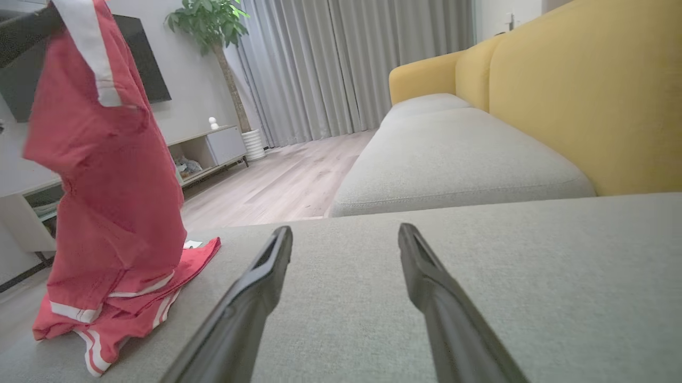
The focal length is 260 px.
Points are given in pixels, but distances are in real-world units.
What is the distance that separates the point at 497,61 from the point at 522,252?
4.064ft

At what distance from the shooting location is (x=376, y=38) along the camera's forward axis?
3126mm

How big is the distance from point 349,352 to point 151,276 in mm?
270

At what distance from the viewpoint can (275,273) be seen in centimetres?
8.4

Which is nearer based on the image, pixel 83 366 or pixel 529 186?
pixel 83 366

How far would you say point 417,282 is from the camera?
0.273 ft

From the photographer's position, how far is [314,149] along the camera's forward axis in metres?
3.197

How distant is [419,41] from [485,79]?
214.0 centimetres

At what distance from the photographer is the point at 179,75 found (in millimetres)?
2683

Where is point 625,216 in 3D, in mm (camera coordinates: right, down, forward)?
(325, 3, 288)

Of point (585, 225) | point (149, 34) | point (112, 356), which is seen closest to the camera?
point (112, 356)

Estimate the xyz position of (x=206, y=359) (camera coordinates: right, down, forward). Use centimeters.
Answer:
(-3.1, 3.3, 5.9)

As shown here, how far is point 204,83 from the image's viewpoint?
9.775ft

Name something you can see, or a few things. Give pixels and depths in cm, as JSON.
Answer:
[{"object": "dark television", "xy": [146, 64], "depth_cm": 227.6}, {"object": "potted plant", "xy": [213, 26], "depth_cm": 277.1}, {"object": "low cabinet", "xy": [213, 146], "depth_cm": 259.0}]

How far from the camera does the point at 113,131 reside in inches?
7.72

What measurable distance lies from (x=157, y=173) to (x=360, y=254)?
0.779ft

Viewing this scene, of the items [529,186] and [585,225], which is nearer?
[585,225]

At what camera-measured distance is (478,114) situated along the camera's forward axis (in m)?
1.125
